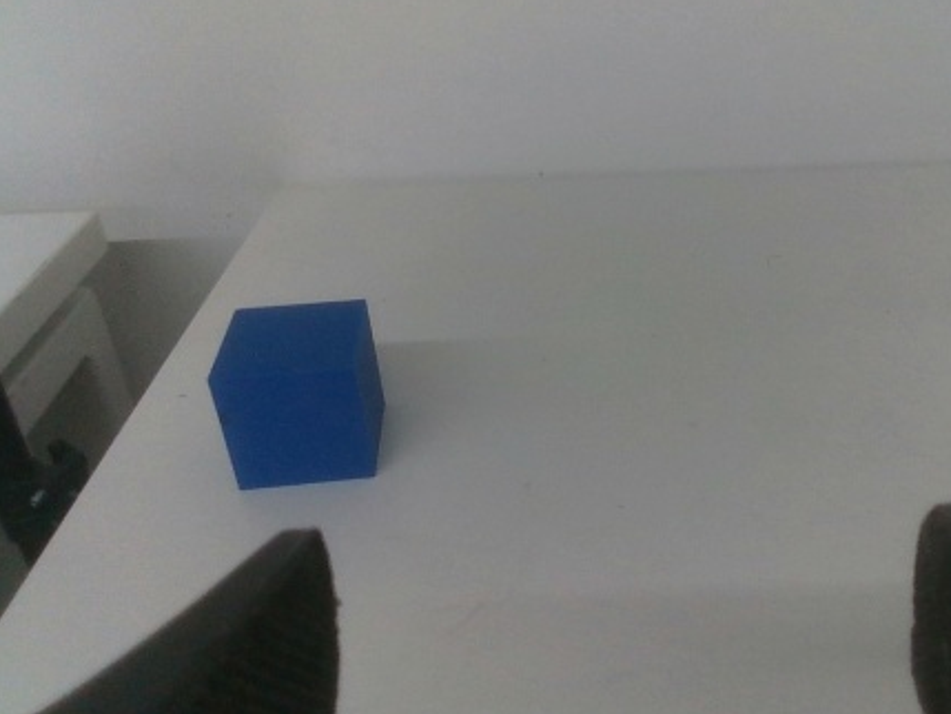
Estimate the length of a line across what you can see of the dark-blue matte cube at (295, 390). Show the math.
Physical size ≈ 7.0 cm
Endpoints: (287, 306), (305, 483)
Size in the image = √((305 − 287)² + (483 − 306)²) = 178 px
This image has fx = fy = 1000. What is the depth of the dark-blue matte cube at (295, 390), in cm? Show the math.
Distance = focal length × physical size / size in the image = 1000 × 7.0 / 178 = 39.3 cm
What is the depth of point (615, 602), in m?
0.33
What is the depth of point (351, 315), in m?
0.39
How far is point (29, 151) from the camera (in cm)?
62.8
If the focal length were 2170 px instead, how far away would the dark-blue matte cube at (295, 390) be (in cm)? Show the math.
Distance = focal length × physical size / size in the image = 2170 × 7.0 / 178 = 85.3 cm
